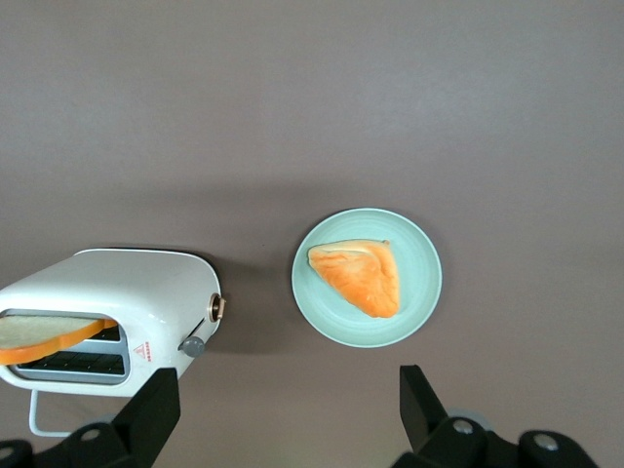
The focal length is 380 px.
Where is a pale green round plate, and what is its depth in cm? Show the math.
Pixel: (336, 319)
Endpoints: (292, 277), (441, 277)
Size in the image = 441 - 292 = 149 px
Real size ~ 20.3 cm
Distance = focal length * real size / size in the image = 380 * 20.3 / 149 = 51.8 cm
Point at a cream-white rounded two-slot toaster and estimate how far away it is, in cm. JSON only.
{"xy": [161, 294], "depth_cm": 41.3}
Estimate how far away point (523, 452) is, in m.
0.090
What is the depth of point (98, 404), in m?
0.625
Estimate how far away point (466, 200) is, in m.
0.492
